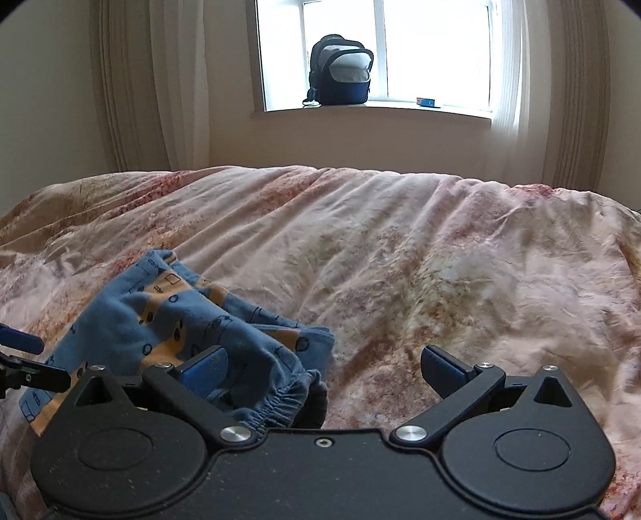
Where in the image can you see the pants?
(168,324)

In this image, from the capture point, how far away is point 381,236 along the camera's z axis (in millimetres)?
305

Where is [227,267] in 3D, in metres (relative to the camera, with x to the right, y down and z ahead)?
(-0.100, -0.008, 0.293)

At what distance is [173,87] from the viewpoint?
4.473 feet

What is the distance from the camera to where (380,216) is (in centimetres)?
33.1

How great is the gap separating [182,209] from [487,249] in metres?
0.387

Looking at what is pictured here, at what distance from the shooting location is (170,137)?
1609 mm

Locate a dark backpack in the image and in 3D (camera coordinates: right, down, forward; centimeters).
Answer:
(341,70), at (8.0, -109.6, 132.9)

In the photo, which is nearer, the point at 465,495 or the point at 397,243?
the point at 465,495

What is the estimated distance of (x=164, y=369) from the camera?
0.085m

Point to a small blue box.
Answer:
(427, 102)

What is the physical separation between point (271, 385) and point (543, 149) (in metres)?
1.526

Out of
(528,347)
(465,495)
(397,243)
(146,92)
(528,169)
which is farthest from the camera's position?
(146,92)

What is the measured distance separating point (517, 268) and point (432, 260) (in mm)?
88

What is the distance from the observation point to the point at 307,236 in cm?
31.3

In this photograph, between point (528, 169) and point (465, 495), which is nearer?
point (465, 495)

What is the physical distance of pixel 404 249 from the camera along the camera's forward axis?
0.280 metres

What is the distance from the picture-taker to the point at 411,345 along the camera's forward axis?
20.3cm

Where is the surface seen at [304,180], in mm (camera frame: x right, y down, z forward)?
(-31, -138, 418)

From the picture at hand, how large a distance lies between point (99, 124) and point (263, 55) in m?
1.372
